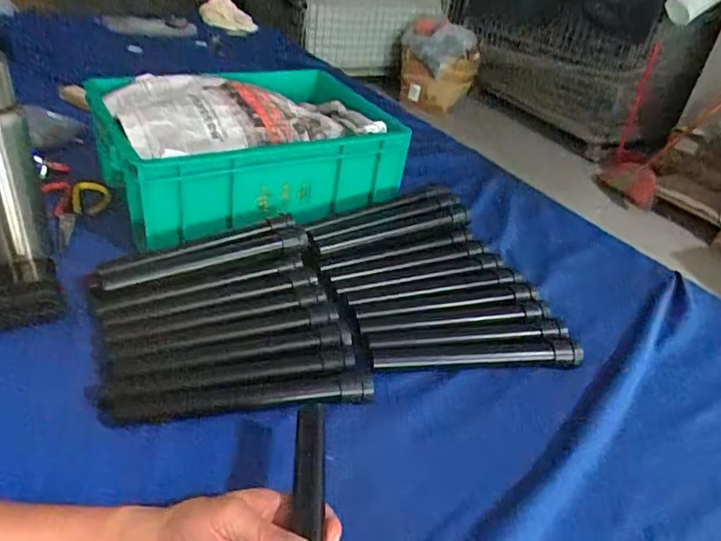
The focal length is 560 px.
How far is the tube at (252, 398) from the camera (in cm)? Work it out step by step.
Edge pixels: (98, 413), (373, 386)
Actual size ≈ 27.3 cm
Size in pixels = √((373 − 98)² + (413 − 386)²) = 276 px
Distance = focal length × actual size ÷ size in pixels = 560 × 27.3 ÷ 276 = 55.4 cm
